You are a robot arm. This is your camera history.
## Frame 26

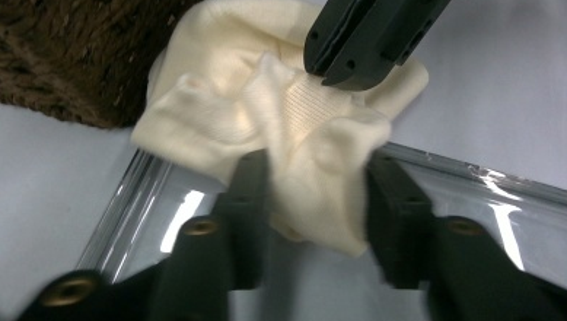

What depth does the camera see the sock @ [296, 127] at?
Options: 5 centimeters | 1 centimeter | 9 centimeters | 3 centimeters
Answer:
9 centimeters
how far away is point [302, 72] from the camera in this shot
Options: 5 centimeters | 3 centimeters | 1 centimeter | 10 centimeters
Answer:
10 centimeters
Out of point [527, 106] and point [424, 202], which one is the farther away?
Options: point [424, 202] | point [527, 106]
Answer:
point [527, 106]
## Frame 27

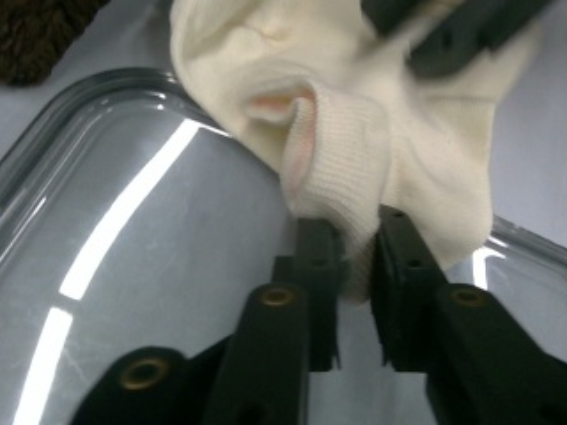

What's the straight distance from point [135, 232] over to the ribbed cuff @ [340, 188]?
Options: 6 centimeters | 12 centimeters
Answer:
6 centimeters
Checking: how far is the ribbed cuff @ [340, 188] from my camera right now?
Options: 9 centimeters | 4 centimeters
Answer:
9 centimeters
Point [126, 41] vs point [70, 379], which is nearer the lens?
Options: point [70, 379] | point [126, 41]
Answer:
point [70, 379]
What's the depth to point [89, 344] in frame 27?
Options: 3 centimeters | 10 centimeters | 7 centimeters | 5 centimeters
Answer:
10 centimeters
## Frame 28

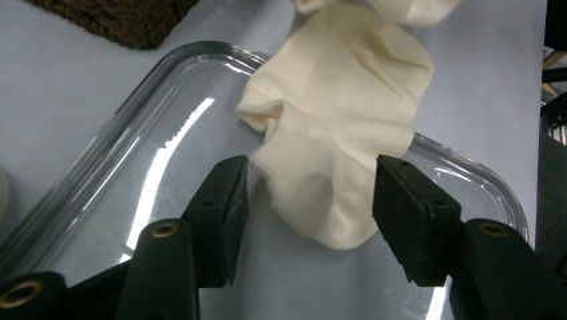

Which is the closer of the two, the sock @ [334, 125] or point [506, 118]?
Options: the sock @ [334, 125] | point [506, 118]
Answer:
the sock @ [334, 125]
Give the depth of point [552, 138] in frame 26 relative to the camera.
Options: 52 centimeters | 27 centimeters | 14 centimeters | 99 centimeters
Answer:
14 centimeters
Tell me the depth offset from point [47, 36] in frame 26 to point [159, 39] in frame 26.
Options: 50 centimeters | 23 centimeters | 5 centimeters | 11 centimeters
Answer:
5 centimeters
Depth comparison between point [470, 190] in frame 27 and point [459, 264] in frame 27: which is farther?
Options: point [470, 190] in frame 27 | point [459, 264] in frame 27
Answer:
point [459, 264] in frame 27
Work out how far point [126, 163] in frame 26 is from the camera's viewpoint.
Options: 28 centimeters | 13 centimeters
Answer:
13 centimeters
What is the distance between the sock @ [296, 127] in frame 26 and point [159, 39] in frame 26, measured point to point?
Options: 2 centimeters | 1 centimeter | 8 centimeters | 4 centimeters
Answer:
8 centimeters
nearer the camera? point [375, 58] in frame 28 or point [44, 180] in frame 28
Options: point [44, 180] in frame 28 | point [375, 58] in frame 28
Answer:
point [44, 180] in frame 28
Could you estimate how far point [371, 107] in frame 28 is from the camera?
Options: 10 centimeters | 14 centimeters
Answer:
14 centimeters
